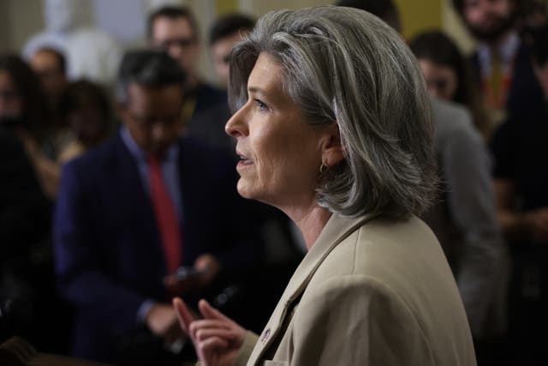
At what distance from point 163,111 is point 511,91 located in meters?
1.86

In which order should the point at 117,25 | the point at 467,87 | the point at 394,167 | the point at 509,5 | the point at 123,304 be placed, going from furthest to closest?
the point at 117,25, the point at 509,5, the point at 467,87, the point at 123,304, the point at 394,167

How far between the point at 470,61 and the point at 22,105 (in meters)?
2.29

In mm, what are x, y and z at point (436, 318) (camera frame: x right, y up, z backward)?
(267, -223, -1452)

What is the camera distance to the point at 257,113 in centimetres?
165

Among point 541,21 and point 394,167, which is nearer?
point 394,167

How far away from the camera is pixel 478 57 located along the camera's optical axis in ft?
15.0

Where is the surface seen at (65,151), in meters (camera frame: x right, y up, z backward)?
(-1.08, 0.16, -4.54)

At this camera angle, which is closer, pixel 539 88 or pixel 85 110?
pixel 539 88

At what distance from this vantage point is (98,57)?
6340 mm

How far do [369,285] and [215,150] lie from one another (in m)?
1.96

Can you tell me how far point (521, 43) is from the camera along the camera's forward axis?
4.23 m

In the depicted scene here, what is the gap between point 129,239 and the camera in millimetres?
2982

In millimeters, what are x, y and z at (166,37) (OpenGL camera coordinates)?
(-567, 768, -4648)

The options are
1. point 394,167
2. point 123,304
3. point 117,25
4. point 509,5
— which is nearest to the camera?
point 394,167

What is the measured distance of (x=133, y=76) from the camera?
3.16 meters

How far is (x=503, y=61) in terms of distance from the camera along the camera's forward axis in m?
4.50

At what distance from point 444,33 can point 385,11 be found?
104cm

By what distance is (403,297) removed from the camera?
1.38 m

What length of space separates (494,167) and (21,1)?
590 cm

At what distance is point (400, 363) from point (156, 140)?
190cm

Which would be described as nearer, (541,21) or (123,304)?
(123,304)

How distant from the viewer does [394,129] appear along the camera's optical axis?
1.55 metres
